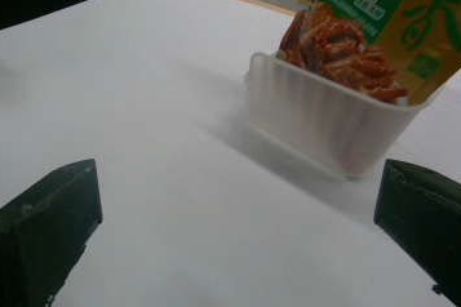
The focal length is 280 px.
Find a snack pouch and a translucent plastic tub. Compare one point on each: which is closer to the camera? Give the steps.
Snack pouch: pixel (389, 45), depth ≈ 19.5 cm
Translucent plastic tub: pixel (341, 128), depth ≈ 22.0 cm
Depths: 19.5 < 22.0
Answer: snack pouch
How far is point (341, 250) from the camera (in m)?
0.213
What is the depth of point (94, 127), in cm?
30.7
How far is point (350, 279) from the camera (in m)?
0.201
